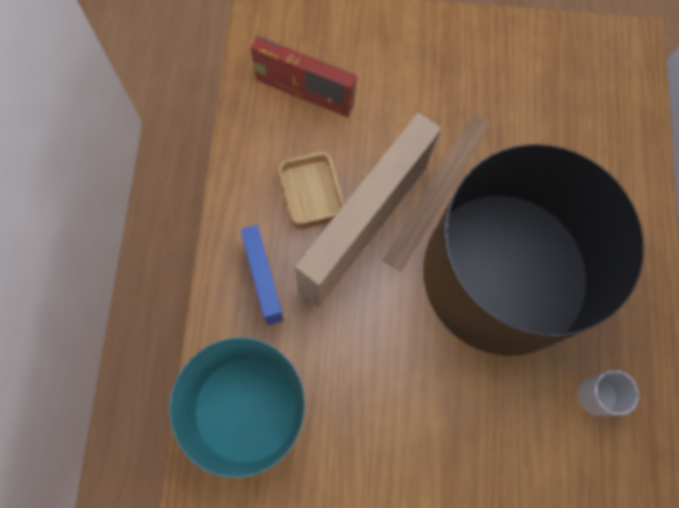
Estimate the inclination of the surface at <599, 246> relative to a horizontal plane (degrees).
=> 90
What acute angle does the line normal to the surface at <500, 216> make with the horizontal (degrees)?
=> 90
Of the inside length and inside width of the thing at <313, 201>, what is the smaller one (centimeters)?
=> 6.9
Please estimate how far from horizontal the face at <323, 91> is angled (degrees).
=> 90
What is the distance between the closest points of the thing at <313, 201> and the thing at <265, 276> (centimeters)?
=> 4.8
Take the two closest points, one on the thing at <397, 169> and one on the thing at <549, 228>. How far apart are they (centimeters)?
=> 6.1
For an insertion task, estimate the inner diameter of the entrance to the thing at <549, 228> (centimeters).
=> 22.3
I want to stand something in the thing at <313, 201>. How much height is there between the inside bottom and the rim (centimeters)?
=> 2.9
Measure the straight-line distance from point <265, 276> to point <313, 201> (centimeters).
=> 15.5
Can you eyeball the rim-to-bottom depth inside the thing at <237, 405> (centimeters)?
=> 10.7
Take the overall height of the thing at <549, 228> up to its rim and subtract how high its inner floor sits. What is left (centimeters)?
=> 19.3
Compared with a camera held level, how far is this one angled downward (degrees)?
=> 76
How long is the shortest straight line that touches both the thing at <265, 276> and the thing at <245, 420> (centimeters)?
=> 3.6
